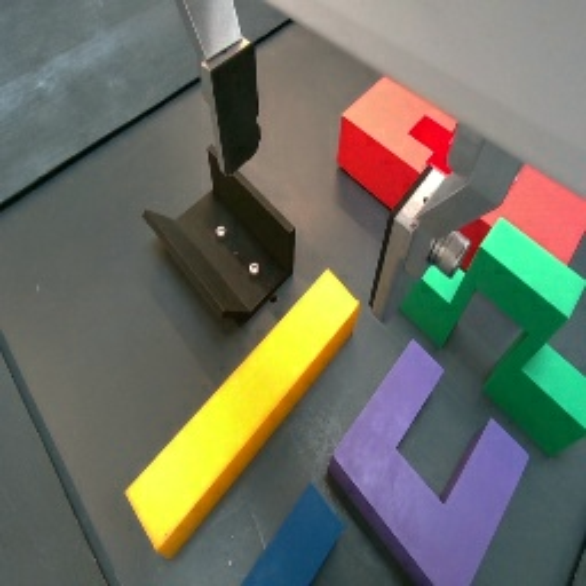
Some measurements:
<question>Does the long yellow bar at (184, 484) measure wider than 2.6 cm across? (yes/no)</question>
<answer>Yes.</answer>
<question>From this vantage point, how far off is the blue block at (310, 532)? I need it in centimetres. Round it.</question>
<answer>23 cm.</answer>
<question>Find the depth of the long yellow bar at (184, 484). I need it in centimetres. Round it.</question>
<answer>23 cm.</answer>
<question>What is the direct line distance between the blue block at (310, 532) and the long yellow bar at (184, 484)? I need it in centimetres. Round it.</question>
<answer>9 cm.</answer>
